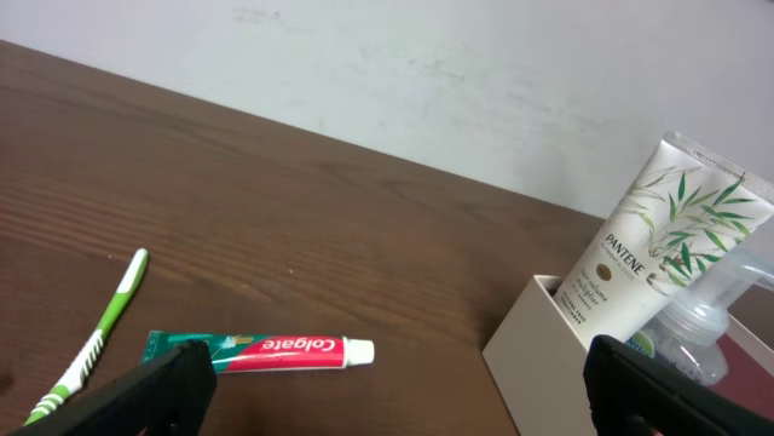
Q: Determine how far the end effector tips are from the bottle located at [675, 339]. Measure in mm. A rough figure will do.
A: 232mm.
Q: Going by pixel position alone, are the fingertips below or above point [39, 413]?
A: Above.
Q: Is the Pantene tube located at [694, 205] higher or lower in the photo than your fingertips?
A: Higher.
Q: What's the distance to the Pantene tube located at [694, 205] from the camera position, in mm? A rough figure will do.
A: 209mm.
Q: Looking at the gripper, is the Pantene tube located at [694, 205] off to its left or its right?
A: Right.
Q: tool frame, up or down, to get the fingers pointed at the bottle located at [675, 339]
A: Down.
